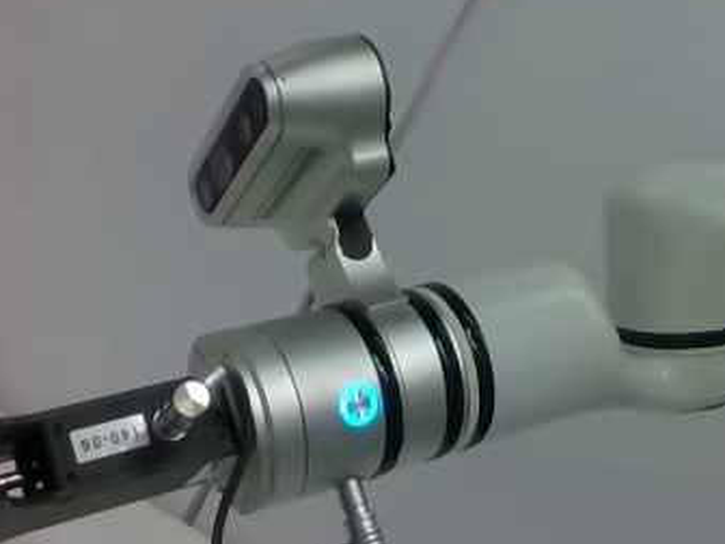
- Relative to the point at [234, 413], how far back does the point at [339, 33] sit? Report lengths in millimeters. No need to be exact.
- 421 mm
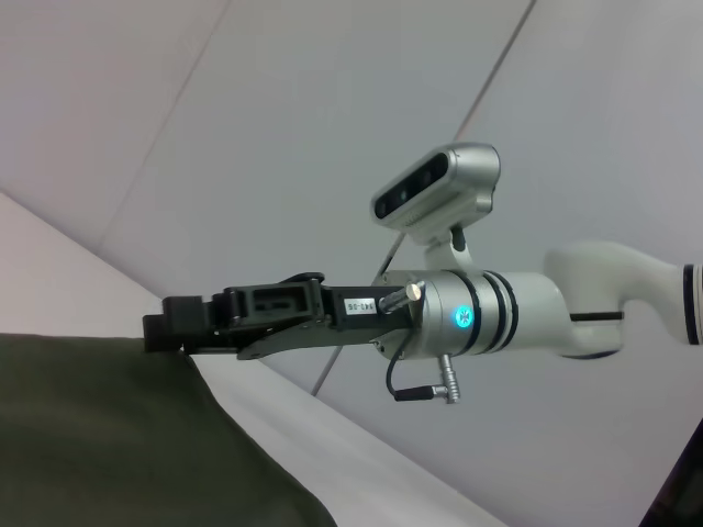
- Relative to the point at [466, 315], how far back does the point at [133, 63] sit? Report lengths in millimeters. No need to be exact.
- 535 mm
